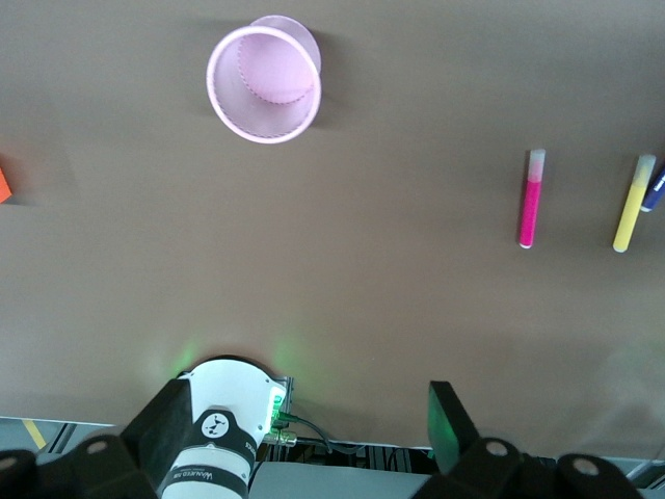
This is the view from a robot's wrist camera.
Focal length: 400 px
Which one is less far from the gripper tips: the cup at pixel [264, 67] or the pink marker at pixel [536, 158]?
The cup
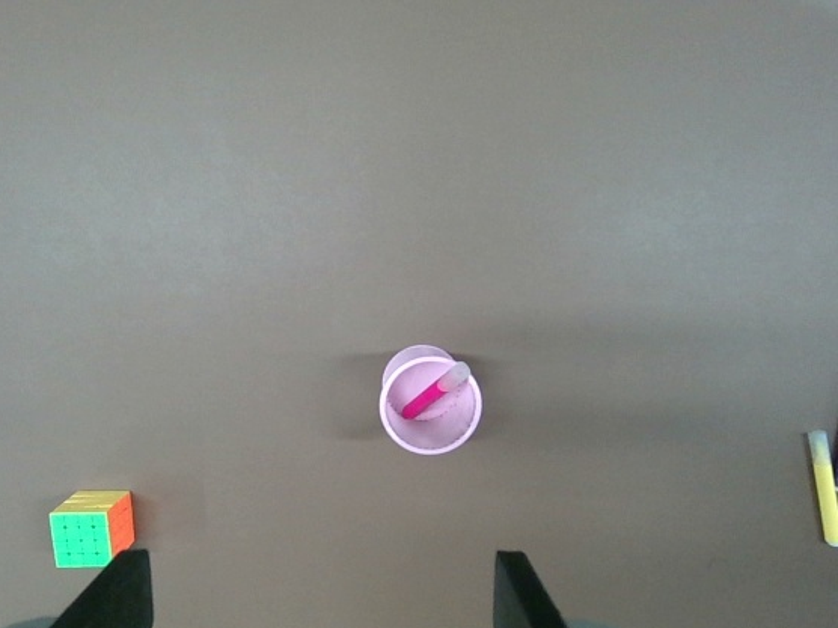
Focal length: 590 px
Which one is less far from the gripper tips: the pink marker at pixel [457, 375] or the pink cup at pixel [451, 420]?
The pink marker
